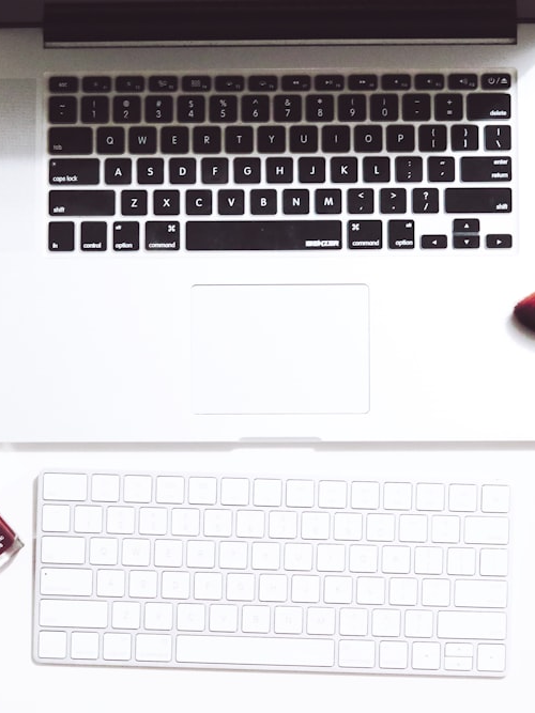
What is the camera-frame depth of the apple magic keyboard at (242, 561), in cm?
61.5
